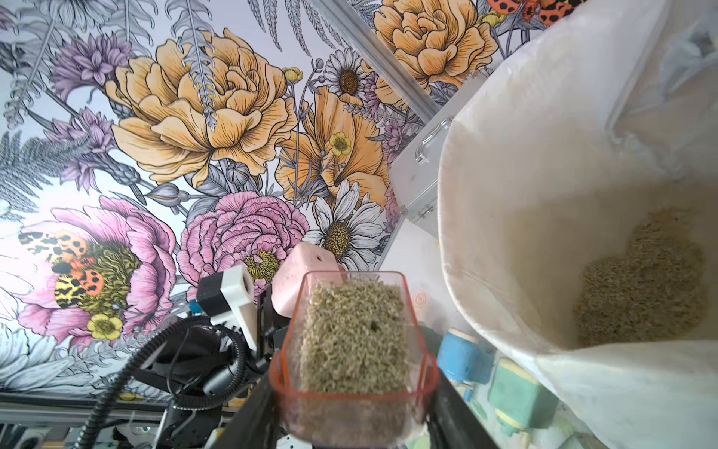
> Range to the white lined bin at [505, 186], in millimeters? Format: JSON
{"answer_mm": 285}
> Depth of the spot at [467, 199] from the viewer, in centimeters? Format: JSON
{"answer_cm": 25.8}
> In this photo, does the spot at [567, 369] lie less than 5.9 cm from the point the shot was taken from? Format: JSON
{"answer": false}
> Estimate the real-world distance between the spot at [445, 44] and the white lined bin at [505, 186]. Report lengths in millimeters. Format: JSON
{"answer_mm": 414}
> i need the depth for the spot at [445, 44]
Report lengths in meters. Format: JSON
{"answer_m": 0.537}
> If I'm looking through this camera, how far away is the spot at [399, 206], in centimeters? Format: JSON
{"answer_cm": 51.1}
